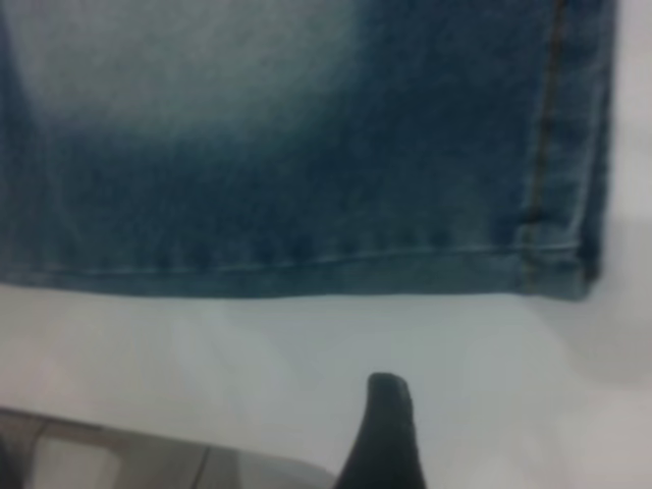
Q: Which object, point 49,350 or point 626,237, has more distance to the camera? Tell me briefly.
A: Point 49,350.
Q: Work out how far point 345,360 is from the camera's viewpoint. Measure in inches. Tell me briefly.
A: Roughly 9.7 inches from the viewpoint.
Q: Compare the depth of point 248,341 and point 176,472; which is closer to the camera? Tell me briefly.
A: Point 248,341 is nearer the lens.
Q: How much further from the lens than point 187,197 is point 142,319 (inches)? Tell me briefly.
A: Something like 1.7 inches.
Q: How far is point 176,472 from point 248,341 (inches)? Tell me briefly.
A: ~3.6 inches
